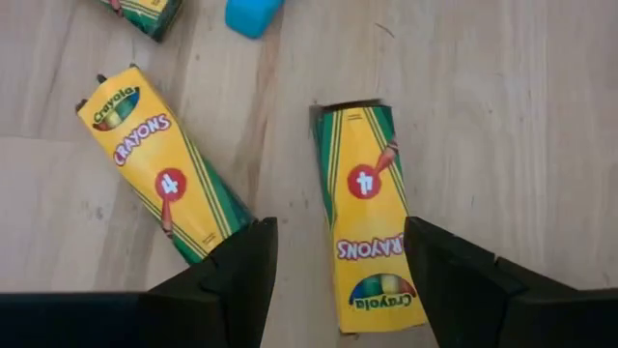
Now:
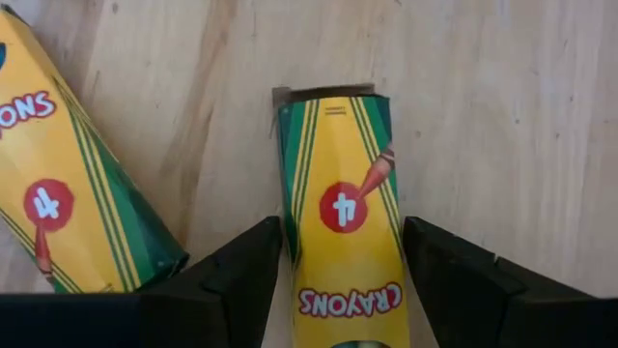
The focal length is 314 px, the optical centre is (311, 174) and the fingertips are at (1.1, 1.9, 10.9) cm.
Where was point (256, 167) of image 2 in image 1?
[300, 160]
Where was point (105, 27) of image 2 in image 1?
[192, 70]
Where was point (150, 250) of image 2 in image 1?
[236, 213]
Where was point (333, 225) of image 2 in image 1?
[357, 194]
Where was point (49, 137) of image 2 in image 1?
[168, 142]
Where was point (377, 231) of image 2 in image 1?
[389, 197]
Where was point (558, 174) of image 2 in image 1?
[526, 150]
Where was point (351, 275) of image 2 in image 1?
[372, 228]
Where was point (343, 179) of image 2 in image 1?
[362, 162]
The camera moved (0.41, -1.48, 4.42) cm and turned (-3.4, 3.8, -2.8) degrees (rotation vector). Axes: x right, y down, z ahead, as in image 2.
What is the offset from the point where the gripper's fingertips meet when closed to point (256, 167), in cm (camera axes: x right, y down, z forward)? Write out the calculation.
Match in image 1: (300, 160)
Lens distortion: small
With the camera's turn undone = (300, 160) rotated by (3.4, -3.8, 2.8) degrees = (280, 140)
Disparity in y = 140 - 167 = -27 px
Pixels from centre = 140 - 174 = -34 px
Depth = (focal length × move down - pixels from centre × move ahead) / disparity = (314 × (-1.48) - (-34) × 4.42) / (-27) = (-464.72 - (-150.28)) / (-27) = -314.44 / (-27) = 11.6 cm
Right of the camera = (x - centre x) × depth / focal length = (256 - 311) × 11.6 / 314 = -2.0 cm
Down from the camera = (y - centre y) × depth / focal length = (167 - 174) × 11.6 / 314 = -0.3 cm
From the fingertips = (right, down, depth) - fingertips = (-2.0, -0.3, 11.6) - (1.1, 1.9, 10.9) = (-3.1, -2.2, 0.7) cm
Between the fingers? maybe
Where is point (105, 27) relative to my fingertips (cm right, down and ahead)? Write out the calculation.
Match in image 1: (192, 70)
Lens distortion: small
With the camera's turn undone = (192, 70) rotated by (3.4, -3.8, 2.8) degrees = (171, 39)
Disparity in x = 171 - 105 = 66 px
Pixels from centre = 171 - 311 = -140 px
Depth = (focal length × move right - pixels from centre × move ahead) / disparity = (314 × 0.41 - (-140) × 4.42) / 66 = (128.74 - (-618.8)) / 66 = 747.54 / 66 = 11.3 cm
Right of the camera = (x - centre x) × depth / focal length = (105 - 311) × 11.3 / 314 = -7.4 cm
Down from the camera = (y - centre y) × depth / focal length = (27 - 174) × 11.3 / 314 = -5.3 cm
From the fingertips = (right, down, depth) - fingertips = (-7.4, -5.3, 11.3) - (1.1, 1.9, 10.9) = (-8.5, -7.2, 0.4) cm
Between the fingers? no
